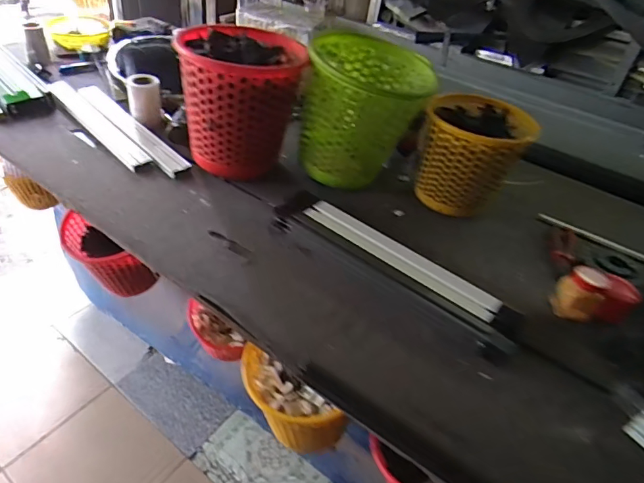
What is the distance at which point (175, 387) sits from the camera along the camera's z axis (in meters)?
1.804

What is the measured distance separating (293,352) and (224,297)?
13.9 centimetres

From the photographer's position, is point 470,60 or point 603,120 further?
point 470,60

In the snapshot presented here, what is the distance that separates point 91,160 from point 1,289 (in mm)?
1647

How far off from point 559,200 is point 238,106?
796mm

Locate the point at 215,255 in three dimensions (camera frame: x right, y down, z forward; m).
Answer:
(-0.189, 0.025, 0.776)

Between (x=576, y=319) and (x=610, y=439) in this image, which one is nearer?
(x=610, y=439)

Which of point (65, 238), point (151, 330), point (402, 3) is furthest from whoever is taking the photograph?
point (402, 3)

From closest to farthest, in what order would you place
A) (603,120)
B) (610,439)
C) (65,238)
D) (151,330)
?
1. (610,439)
2. (65,238)
3. (151,330)
4. (603,120)

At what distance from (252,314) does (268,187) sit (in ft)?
1.219

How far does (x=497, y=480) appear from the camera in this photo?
554 millimetres

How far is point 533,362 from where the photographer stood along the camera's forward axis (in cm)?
69.8

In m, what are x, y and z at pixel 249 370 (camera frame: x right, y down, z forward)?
(-0.156, 0.274, 0.941)

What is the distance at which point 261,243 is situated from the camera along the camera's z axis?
815 mm

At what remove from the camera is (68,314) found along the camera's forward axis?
6.590 feet

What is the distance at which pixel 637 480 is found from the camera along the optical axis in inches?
23.42

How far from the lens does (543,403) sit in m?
0.652

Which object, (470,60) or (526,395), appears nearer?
(526,395)

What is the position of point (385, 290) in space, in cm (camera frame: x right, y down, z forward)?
(10.2, 8.0, 74.5)

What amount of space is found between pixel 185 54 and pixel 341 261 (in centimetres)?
46.9

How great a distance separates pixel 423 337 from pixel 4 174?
1.483m

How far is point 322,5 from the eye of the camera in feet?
8.237

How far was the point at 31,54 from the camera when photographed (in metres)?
1.305
